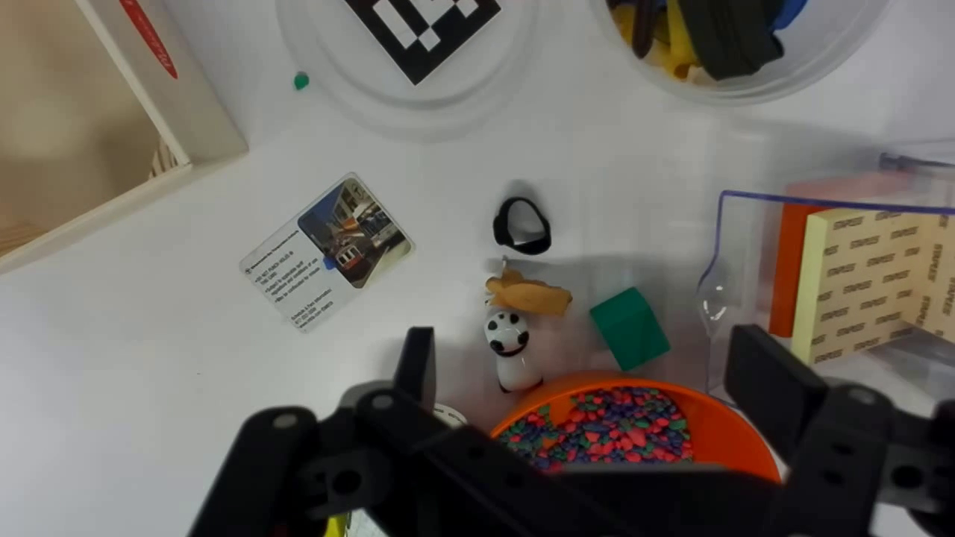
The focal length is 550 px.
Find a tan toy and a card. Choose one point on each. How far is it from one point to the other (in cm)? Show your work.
Tan toy: at (525, 295), depth: about 29.6 cm
Card: at (333, 250), depth: about 30.1 cm
Offset across the image: about 10.8 cm
Depth offset = 30.1 - 29.6 = 0.5 cm
Total distance = sqrt(offset across the image^2 + depth offset^2) = sqrt(10.8^2 + 0.5^2) = 10.8 cm
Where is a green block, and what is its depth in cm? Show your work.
Location: (624, 318)
Edges: (613, 297), (647, 361)
Apparent size = sqrt((647 - 613)^2 + (361 - 297)^2) = 72 px
Actual size: about 3.9 cm
Depth = focal length * actual size / apparent size = 550 * 3.9 / 72 = 29.8 cm
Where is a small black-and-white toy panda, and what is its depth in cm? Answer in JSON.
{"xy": [505, 325], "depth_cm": 30.1}
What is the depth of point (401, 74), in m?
0.270
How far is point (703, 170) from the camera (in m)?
0.288
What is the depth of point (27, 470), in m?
0.349
